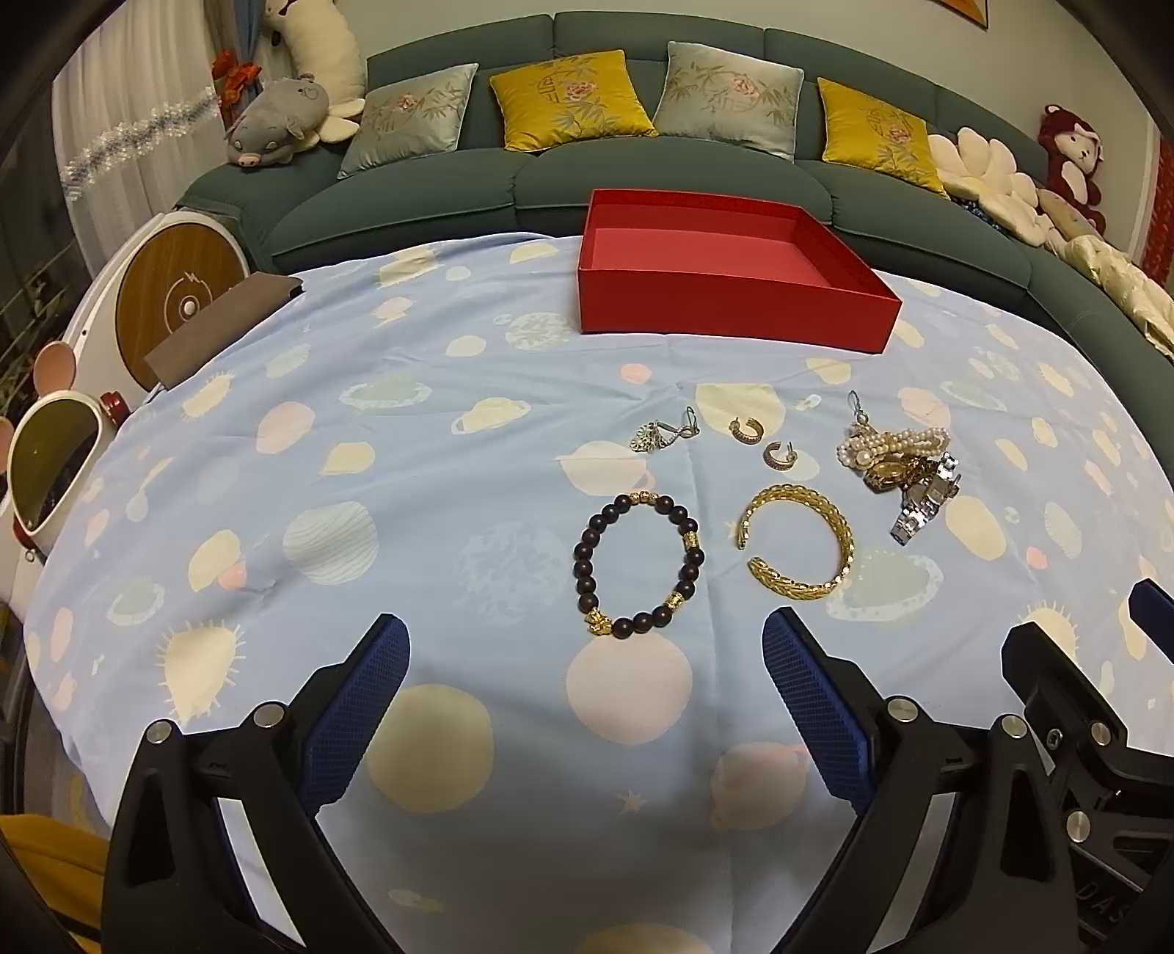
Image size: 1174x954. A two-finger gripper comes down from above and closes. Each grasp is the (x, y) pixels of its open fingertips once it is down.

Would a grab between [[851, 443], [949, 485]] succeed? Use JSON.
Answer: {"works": false, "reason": "slips"}

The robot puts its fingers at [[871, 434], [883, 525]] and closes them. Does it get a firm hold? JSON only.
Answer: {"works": false, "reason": "slips"}

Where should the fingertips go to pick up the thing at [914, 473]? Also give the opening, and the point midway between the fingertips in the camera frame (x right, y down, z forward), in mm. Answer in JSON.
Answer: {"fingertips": [[896, 426], [908, 511]], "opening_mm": 68, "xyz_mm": [175, -16, 211]}

